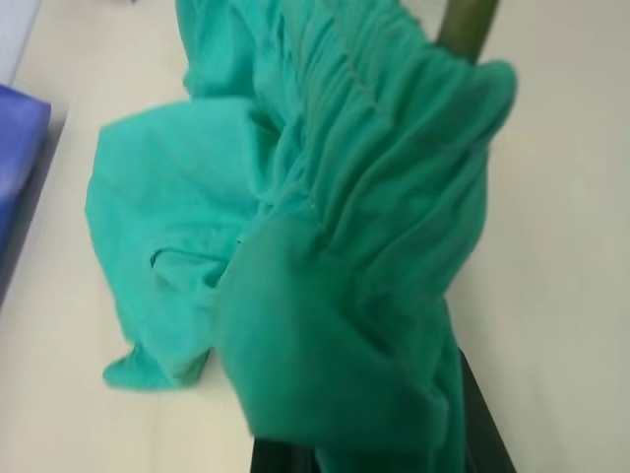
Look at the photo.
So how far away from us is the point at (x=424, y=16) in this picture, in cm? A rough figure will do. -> Around 22cm.
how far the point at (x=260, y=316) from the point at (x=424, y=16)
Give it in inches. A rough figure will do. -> Roughly 9in.
